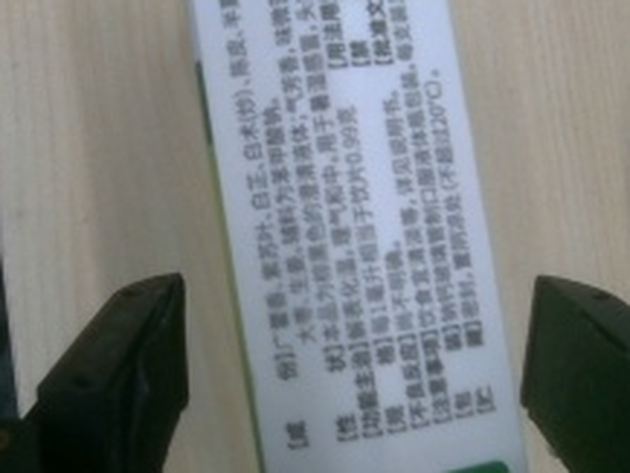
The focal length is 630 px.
Q: Check whether the distance from the camera to the point at [198, 468] is below 21 centimeters.
A: Yes
Q: Locate the box and estimate the distance from the camera (cm). (Use "absent" if it's out of view.)
A: [367, 288], 6.5 centimeters
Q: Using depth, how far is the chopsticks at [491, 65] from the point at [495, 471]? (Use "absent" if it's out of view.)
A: absent
